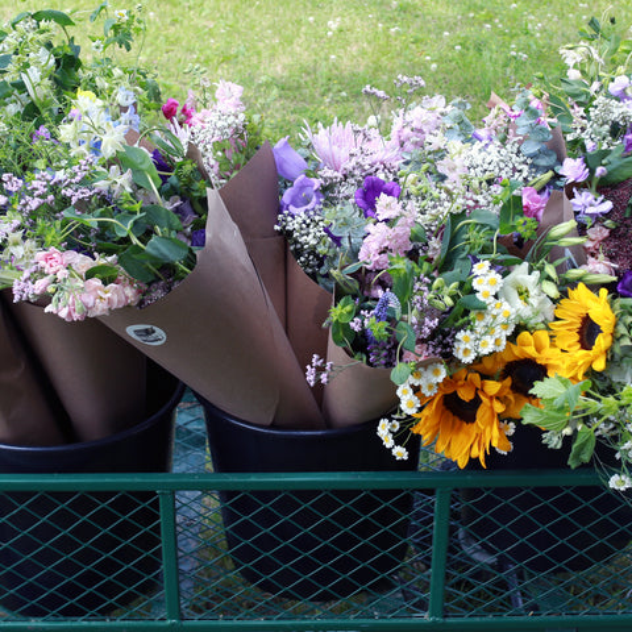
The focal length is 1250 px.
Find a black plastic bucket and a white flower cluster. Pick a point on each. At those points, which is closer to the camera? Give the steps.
Black plastic bucket: at (310, 519), depth ≈ 163.1 cm
White flower cluster: at (486, 319), depth ≈ 141.3 cm
Comparison: 141.3 < 163.1
Closer to the camera: white flower cluster
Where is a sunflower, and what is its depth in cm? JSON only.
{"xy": [465, 416], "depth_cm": 151.7}
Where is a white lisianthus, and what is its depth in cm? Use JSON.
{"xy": [527, 296], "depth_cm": 144.8}
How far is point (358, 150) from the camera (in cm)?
161.5
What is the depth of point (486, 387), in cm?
147.3
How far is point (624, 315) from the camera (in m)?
1.439
